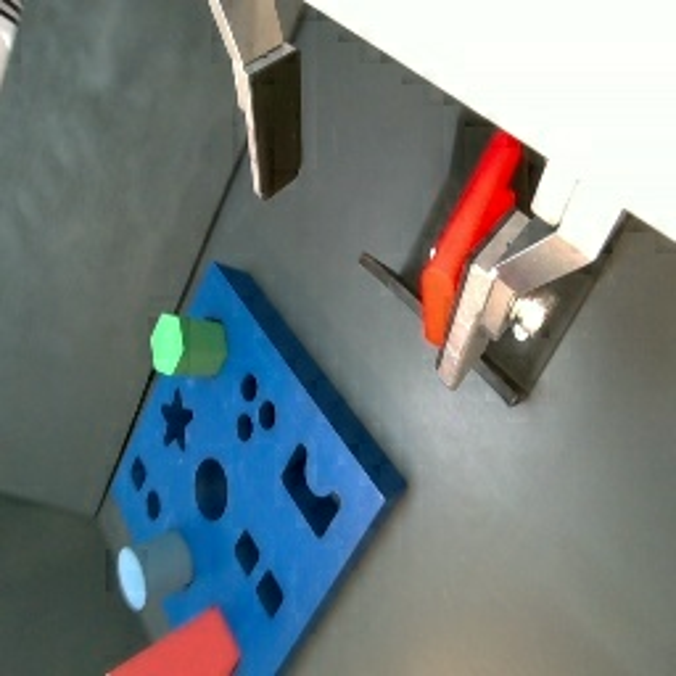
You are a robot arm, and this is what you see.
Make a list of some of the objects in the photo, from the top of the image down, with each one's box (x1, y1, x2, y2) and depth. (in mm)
1. blue shape sorter board: [114, 264, 404, 676]; 340 mm
2. green hexagonal block: [151, 314, 227, 378]; 340 mm

